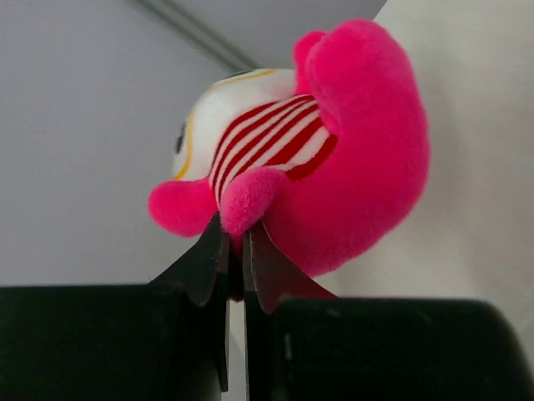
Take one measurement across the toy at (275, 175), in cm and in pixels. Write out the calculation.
Real span: about 12.2 cm
Endpoints: (171, 231), (418, 99)
Apparent span = sqrt((418 - 171)^2 + (231 - 99)^2) = 280 px
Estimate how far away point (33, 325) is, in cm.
3.2
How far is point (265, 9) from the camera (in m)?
0.546
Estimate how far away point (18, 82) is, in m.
0.360
